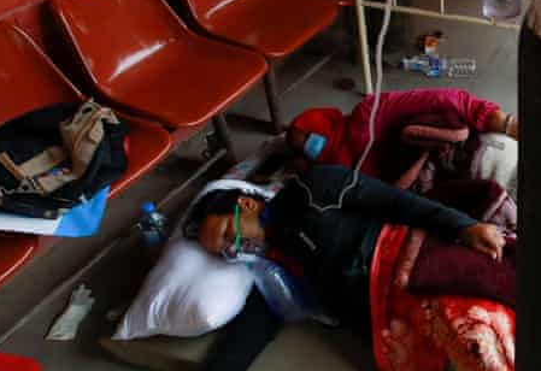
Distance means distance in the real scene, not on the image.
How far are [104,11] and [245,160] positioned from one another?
835 millimetres

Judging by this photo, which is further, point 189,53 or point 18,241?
point 189,53

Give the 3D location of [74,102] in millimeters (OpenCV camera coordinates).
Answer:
(-663, -285, 2498)

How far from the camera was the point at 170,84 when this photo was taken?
2726mm

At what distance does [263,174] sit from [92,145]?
0.58m

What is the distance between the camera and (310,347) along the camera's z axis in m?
2.05

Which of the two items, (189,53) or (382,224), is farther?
(189,53)

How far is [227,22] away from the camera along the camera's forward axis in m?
3.11

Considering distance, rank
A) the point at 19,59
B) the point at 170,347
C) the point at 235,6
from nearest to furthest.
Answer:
the point at 170,347 → the point at 19,59 → the point at 235,6

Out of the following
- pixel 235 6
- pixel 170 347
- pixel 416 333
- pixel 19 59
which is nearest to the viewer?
pixel 416 333

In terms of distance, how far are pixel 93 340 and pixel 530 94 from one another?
1.93 metres

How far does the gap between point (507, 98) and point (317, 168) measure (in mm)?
1403

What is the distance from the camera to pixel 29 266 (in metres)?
2.75

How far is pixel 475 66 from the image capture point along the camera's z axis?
3340 millimetres

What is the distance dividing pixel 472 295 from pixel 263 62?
136 cm

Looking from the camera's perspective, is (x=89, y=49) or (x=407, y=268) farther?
(x=89, y=49)

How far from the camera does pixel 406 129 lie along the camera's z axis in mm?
2264

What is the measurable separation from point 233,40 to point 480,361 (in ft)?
5.86

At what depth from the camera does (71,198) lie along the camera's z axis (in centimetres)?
216

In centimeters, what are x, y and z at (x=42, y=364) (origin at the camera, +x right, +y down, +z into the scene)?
(-71, 56, 234)

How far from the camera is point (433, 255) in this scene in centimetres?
181

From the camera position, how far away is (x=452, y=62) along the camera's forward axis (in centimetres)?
341

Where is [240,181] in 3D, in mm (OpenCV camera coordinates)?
(-90, -14, 2233)
